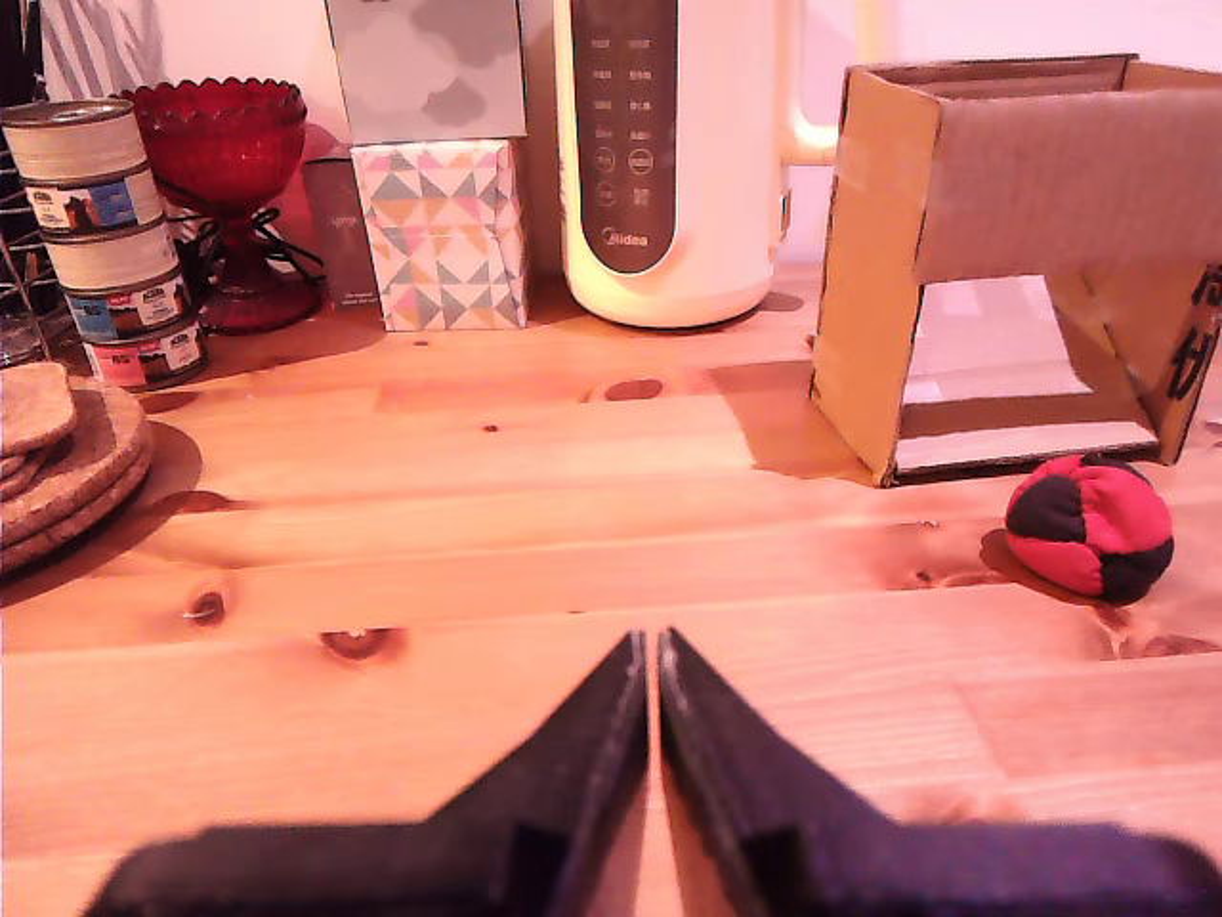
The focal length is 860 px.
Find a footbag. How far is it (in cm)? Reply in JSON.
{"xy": [1091, 528], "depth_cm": 33.7}
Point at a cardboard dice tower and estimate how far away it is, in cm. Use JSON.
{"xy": [1043, 182], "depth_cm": 35.5}
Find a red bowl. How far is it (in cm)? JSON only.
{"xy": [218, 144], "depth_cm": 53.4}
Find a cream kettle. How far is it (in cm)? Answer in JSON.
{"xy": [669, 153], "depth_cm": 51.8}
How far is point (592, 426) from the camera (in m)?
0.467
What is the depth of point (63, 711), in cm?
31.1
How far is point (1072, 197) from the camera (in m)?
0.361
